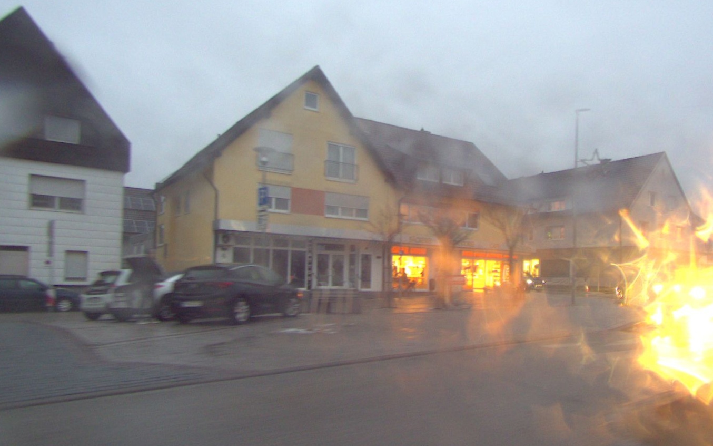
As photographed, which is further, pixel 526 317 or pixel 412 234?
pixel 412 234

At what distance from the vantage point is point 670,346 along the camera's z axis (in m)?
9.24

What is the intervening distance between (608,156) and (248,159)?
17532 mm

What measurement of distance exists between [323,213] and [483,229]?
12935 mm

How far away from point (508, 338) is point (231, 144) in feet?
68.4

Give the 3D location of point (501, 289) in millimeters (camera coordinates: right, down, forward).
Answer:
(5304, 2323, 18752)

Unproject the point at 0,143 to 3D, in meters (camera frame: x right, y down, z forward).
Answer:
(-15.32, -3.26, 23.03)

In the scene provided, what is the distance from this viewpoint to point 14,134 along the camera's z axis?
919 inches

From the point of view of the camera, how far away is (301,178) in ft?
96.7

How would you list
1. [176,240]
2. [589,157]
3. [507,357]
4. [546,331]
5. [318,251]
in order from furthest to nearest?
[176,240]
[318,251]
[589,157]
[546,331]
[507,357]

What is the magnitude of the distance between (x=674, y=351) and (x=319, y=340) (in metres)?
6.24

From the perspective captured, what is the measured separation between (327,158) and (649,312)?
64.2 feet

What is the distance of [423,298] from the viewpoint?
29.3 meters

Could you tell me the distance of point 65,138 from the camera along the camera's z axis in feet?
81.3

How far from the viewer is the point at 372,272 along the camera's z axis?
31.6 metres

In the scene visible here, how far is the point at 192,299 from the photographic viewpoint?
11745mm

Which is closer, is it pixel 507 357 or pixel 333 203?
pixel 507 357

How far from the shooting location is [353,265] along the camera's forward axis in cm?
3136

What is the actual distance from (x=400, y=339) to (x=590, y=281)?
4206 centimetres

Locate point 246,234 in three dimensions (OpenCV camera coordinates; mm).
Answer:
(-5770, 599, 27441)

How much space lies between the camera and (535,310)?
620 inches

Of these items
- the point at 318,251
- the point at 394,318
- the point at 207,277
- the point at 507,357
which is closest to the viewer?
the point at 507,357

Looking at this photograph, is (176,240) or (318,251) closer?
(318,251)
